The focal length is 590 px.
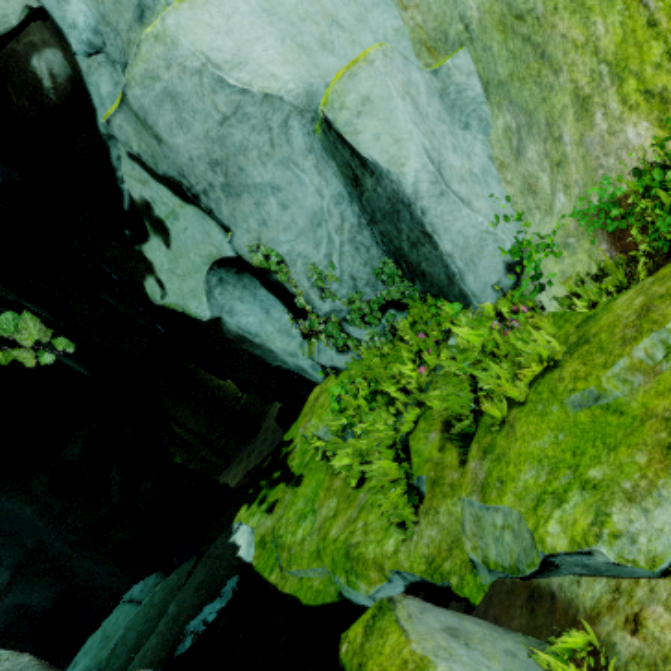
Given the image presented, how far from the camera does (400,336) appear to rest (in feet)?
25.6

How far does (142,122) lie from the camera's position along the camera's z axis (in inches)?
278

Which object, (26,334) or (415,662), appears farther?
(26,334)

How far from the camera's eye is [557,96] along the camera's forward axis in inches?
237

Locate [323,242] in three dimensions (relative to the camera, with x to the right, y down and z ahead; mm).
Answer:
(-92, -1110, 7355)

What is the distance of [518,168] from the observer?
6.66m

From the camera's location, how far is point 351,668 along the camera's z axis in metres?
3.23

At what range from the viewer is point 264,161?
6.90 meters

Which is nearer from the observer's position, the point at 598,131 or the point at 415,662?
the point at 415,662

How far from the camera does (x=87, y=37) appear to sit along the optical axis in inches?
293

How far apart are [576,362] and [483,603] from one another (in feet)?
6.74

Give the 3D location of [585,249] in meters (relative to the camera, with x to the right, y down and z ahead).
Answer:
(2.63, -0.89, 5.93)

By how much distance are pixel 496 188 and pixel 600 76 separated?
157cm

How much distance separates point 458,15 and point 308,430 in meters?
5.47

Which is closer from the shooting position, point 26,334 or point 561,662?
point 561,662

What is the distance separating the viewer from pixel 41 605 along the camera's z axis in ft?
75.0

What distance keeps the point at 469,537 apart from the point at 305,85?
491 centimetres

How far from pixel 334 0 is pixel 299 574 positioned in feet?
23.0

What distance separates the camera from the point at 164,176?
751 centimetres

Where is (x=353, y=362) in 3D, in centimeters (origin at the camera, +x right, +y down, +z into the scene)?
(29, 39, 822)

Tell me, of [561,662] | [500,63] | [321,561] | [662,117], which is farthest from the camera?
[321,561]

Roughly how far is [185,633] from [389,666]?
8.21m

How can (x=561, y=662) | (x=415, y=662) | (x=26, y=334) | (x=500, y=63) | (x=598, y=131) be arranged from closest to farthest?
1. (x=415, y=662)
2. (x=561, y=662)
3. (x=26, y=334)
4. (x=598, y=131)
5. (x=500, y=63)
